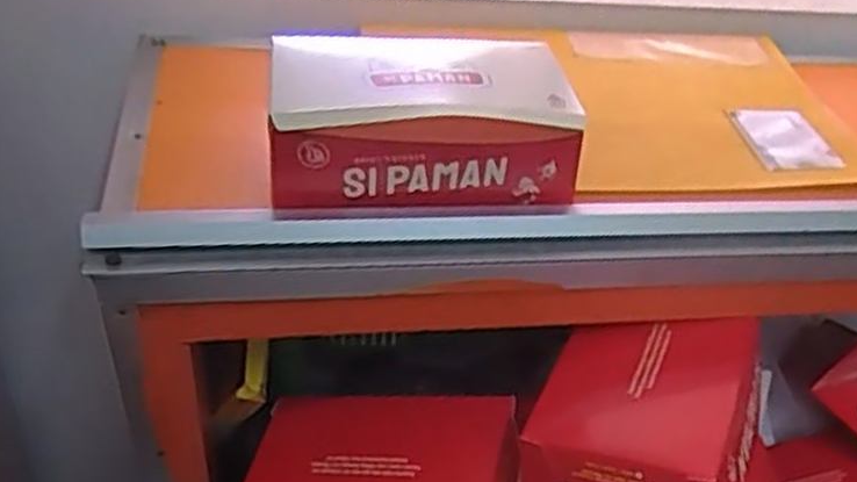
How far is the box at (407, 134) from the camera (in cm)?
56.5
